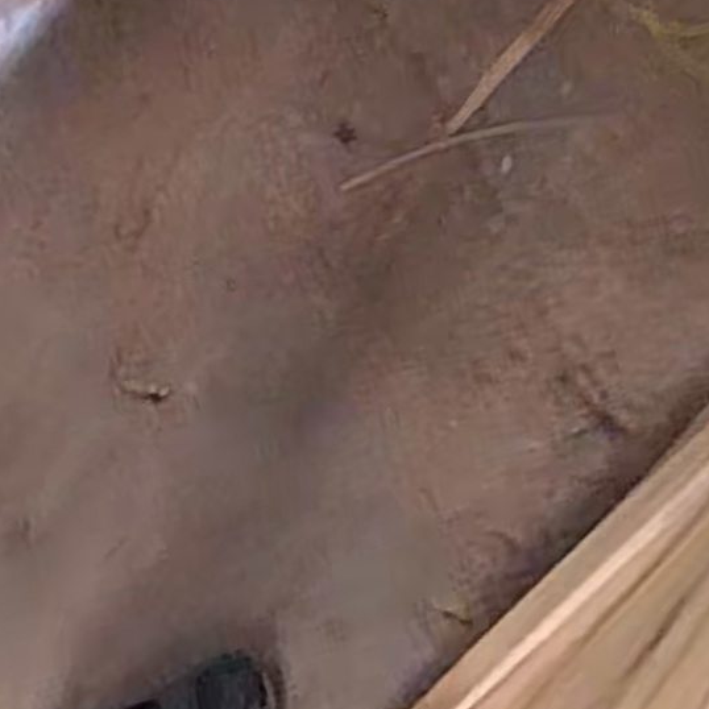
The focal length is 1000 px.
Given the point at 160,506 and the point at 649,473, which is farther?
the point at 160,506

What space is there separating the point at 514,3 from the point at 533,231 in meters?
0.251

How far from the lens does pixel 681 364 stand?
87.3 centimetres

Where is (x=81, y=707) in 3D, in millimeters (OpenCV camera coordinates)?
(-227, 295, 922)

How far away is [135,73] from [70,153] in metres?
0.104

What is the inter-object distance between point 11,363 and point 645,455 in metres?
0.587

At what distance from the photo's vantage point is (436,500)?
910 millimetres

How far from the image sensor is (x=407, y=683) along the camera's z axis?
86.3 cm

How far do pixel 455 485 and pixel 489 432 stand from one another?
56 mm

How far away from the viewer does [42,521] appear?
0.967 metres

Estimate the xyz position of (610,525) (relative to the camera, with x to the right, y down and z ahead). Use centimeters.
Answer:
(21.5, 14.2, 83.7)

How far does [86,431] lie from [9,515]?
99 millimetres

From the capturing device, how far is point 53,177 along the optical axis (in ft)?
3.258

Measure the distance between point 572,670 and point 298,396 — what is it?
338 mm

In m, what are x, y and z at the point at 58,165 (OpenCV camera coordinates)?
(-0.285, -0.185, 0.994)

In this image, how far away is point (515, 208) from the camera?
941 millimetres

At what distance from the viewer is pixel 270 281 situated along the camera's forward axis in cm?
97.2

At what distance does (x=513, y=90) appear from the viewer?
95.2 centimetres

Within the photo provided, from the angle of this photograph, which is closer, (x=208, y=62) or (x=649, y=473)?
(x=649, y=473)

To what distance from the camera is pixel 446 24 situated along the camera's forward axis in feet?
3.299
